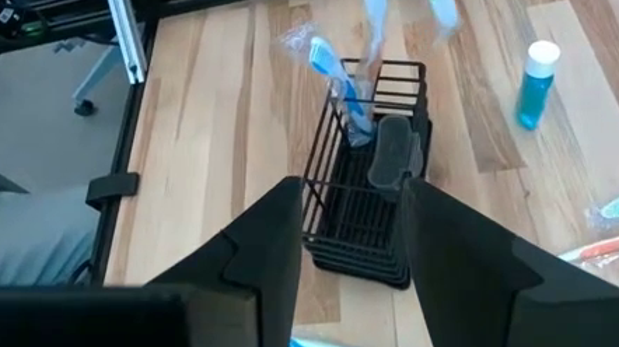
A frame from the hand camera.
how far left-right is the small teal bottle relative to the hand
Report lengths in cm. A rough figure will do. -> Right 17 cm.
Robot self-check: advance 46 cm in gripper direction; still short of the small teal bottle? Yes or no? -> No.
Is the arm lined up on the blue toothbrush, give or take 4 cm? Yes or no? -> No.
Along the viewing direction, how far away is the blue toothbrush, in cm? A rough figure will do. -> 35 cm.
